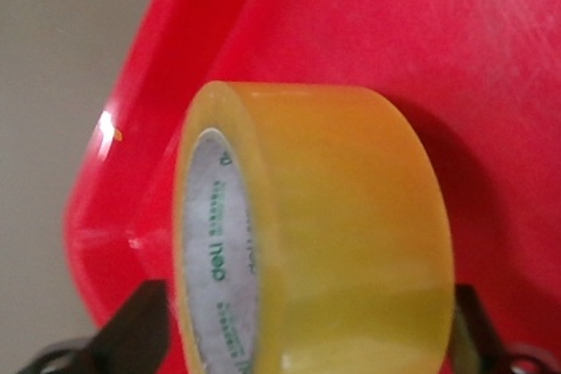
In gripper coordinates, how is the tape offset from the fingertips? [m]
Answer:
Using the gripper's own axes, the move from the fingertips to the tape is 0.007 metres to the right, 0.032 metres up and 0.045 metres back.
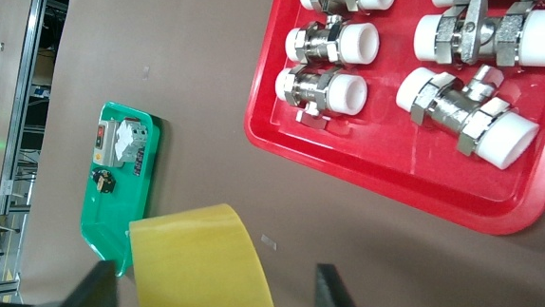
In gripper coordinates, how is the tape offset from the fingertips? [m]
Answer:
Using the gripper's own axes, the move from the fingertips to the tape is 0.004 metres to the left, 0.001 metres down and 0.012 metres back.
